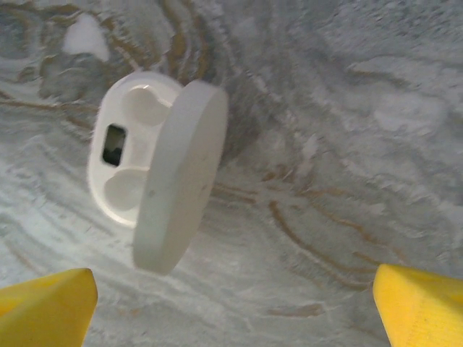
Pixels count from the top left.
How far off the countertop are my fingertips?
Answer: approx. 1.2 inches
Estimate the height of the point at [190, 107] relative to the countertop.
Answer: approx. 1.9 inches
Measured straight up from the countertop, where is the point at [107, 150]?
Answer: approx. 0.7 inches
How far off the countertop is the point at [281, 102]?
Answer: approx. 0.0 inches
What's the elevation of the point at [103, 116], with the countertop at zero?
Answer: approx. 0.7 inches
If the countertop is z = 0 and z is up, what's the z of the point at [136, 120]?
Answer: approx. 0.7 inches
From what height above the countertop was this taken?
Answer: approx. 4.6 inches
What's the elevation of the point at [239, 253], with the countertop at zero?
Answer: approx. 0.0 inches
